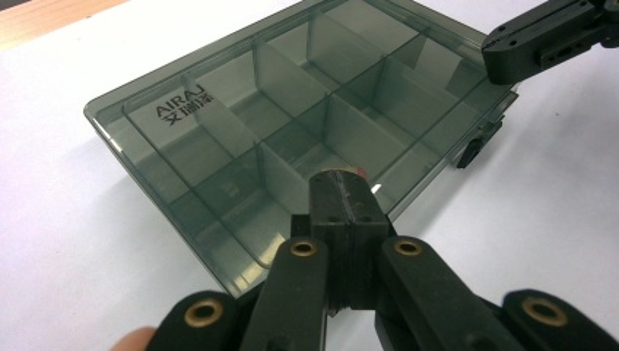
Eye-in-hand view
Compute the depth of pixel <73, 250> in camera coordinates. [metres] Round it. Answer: 0.16 m.
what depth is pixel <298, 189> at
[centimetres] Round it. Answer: 14 cm.
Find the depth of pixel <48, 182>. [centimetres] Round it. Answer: 18 cm.
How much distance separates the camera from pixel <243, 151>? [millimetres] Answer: 154 mm.
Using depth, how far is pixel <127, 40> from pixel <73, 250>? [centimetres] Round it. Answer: 17 cm.
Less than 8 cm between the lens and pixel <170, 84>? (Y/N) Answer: N.
